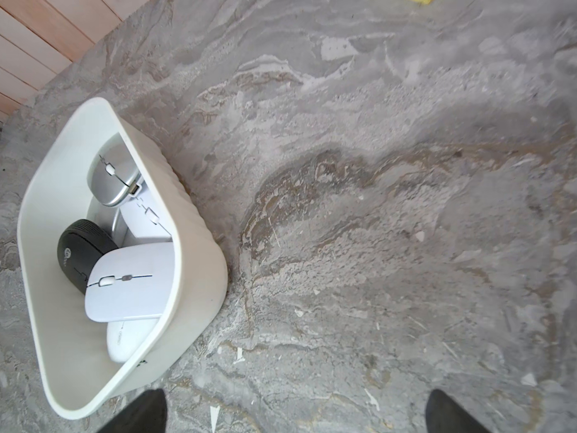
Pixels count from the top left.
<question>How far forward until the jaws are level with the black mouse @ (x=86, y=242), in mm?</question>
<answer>175</answer>
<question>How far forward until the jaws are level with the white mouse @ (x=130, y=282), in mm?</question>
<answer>118</answer>
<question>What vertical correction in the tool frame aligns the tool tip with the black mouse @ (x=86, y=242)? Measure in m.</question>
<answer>0.03 down</answer>
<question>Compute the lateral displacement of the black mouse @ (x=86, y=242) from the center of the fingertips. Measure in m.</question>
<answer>0.20 to the left</answer>
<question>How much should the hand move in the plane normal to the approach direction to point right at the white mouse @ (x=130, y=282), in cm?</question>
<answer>13 to the left, then 3 down</answer>
